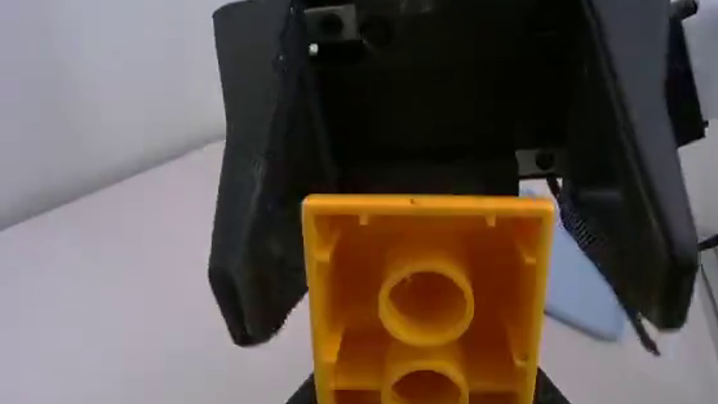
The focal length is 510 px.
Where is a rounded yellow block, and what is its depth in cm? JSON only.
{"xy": [425, 340], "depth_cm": 7.2}
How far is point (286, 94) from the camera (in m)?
0.098
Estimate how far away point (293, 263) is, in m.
0.092
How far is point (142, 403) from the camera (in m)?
0.328
